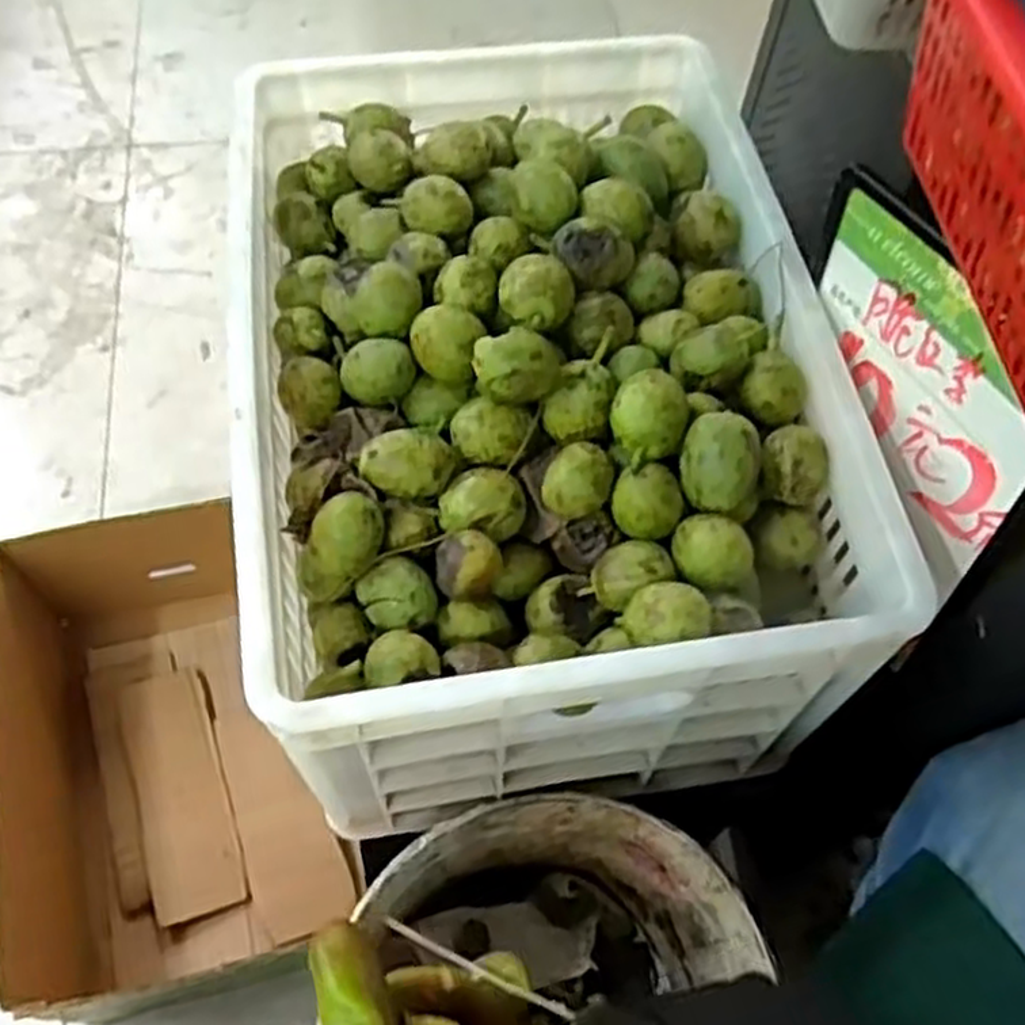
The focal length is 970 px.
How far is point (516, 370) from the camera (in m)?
0.561
